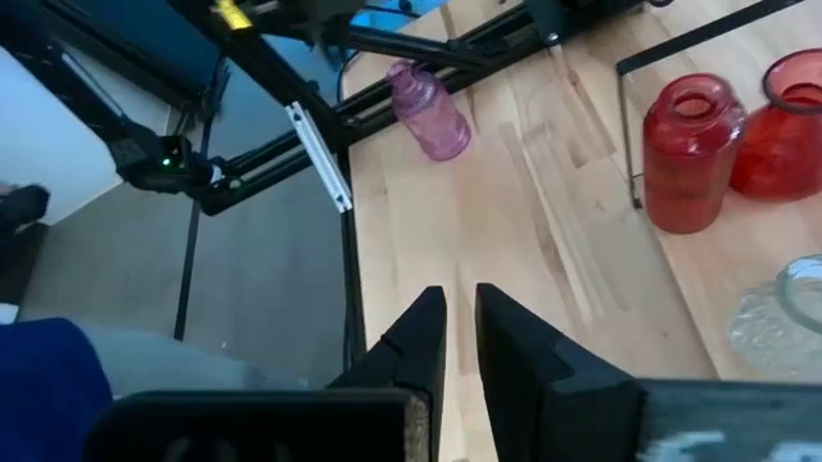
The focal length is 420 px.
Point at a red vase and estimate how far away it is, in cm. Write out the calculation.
Location: (695, 119)
Endpoints: (643, 140), (732, 164)
Size in the image = √((732 - 643)² + (164 - 140)²) = 92 px
True size ≈ 5.3 cm
Depth = focal length × true size / size in the image = 420 × 5.3 / 92 = 24.2 cm
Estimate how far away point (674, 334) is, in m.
0.335
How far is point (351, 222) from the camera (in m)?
0.551
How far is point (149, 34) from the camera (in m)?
2.477
